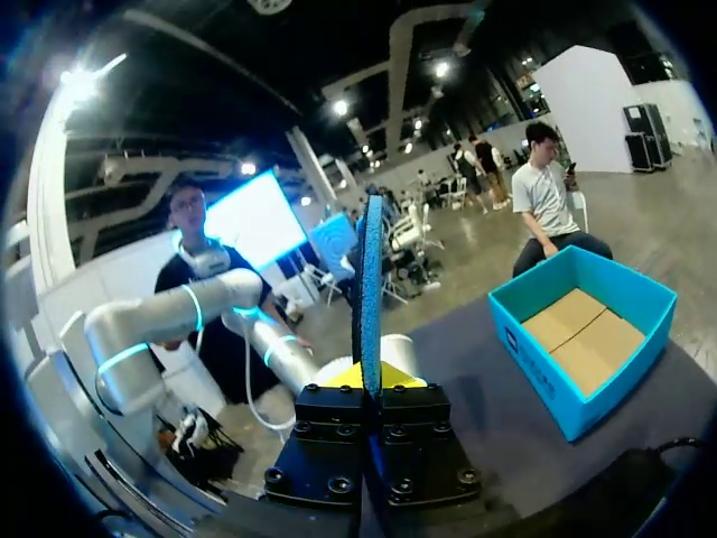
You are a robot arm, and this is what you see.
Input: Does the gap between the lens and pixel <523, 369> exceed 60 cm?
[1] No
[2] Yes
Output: 1
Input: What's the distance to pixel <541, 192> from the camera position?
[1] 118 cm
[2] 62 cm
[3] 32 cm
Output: 1
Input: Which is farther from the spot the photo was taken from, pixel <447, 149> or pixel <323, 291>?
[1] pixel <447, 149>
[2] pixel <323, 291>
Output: 1
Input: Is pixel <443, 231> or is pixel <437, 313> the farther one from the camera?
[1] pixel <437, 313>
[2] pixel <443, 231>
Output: 2
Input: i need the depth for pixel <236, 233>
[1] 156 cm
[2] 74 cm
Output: 1
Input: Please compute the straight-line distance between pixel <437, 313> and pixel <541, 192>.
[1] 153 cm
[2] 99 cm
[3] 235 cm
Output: 1
